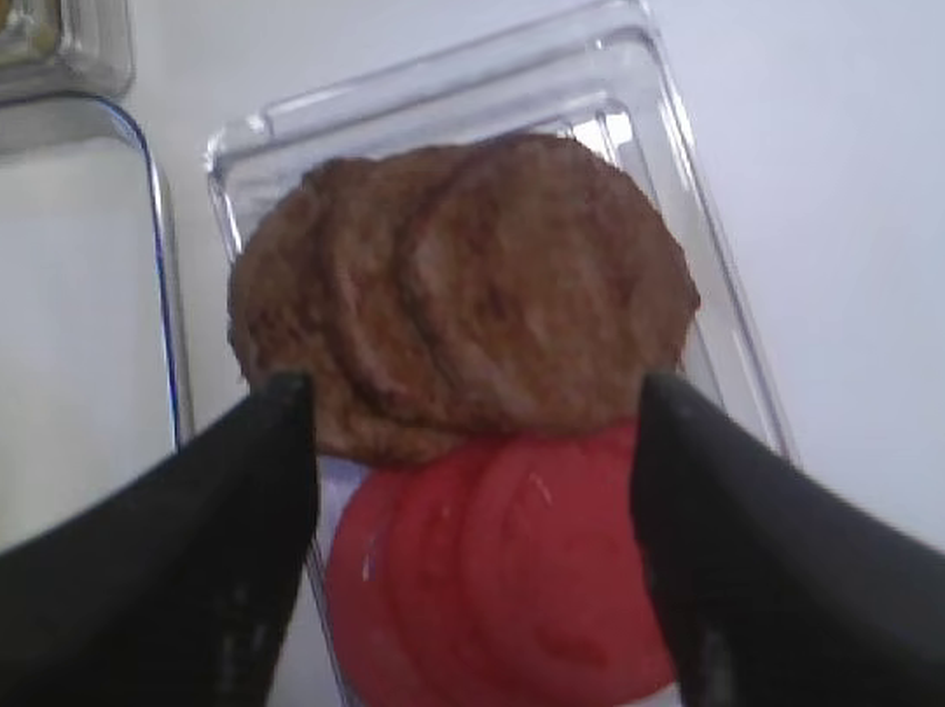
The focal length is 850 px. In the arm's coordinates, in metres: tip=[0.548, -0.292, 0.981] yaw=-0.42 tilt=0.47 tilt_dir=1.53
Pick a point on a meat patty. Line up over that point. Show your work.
Meat patty: at (545, 278)
Where the gripper would land: (547, 379)
Error right in the picture ≈ -0.001 m
Error up in the picture ≈ 0.027 m
Picture right, in the arm's axes = (cos(yaw), sin(yaw)) = (cos(-0.42), sin(-0.42)) = (0.913, -0.408)
Picture up, in the arm's axes = (-sin(yaw), cos(yaw)) = (0.408, 0.913)
Move = error right × picture right + error up × picture up = -0.001 × (0.913, -0.408) + 0.027 × (0.408, 0.913) = (0.010, 0.025) m
Target = tip + move = (0.548, -0.292) + (0.010, 0.025) = (0.558, -0.267) m
Length of the move = √(0.010² + 0.025²) = 0.027 m
Lined up already (within 0.02 m)? 0.027 ≥ 0.02, so no
